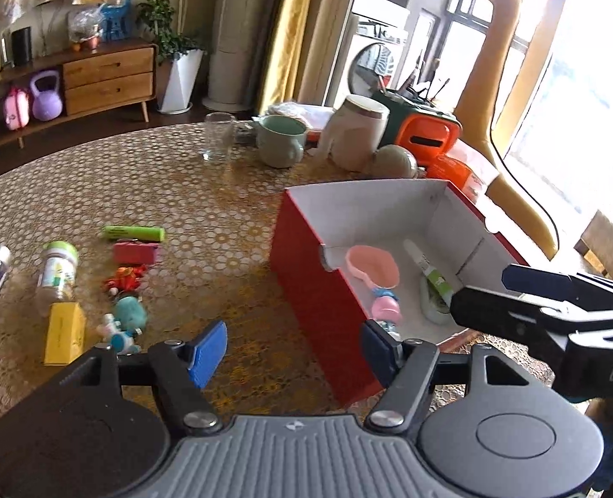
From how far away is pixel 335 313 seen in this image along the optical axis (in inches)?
10.72

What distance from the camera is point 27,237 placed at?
1.045ft

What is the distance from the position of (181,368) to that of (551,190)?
123.59 inches

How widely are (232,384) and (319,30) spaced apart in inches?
71.98

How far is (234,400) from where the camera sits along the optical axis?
26.4cm

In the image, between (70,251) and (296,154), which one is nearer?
(70,251)

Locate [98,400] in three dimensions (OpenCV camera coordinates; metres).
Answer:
(-0.048, 0.035, 0.056)

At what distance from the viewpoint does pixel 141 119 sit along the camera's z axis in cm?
154.5

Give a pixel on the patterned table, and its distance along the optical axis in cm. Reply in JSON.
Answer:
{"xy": [195, 187], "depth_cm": 46.9}

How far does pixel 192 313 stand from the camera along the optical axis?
31.9cm

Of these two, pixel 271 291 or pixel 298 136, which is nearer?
pixel 271 291

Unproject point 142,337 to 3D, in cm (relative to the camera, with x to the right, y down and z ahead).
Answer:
(-16.6, 9.0, 28.3)

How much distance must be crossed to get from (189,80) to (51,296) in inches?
68.90

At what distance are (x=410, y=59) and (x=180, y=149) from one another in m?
2.44

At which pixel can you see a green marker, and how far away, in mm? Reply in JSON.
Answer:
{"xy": [134, 233], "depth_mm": 358}

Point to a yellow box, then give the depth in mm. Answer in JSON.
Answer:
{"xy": [64, 332], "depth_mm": 227}

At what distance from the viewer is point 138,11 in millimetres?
1234

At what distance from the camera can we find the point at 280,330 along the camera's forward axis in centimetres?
33.0

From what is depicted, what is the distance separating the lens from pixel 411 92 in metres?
0.63

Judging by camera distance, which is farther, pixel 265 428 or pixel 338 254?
pixel 338 254

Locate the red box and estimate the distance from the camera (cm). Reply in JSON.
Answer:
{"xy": [322, 271], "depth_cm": 28.2}
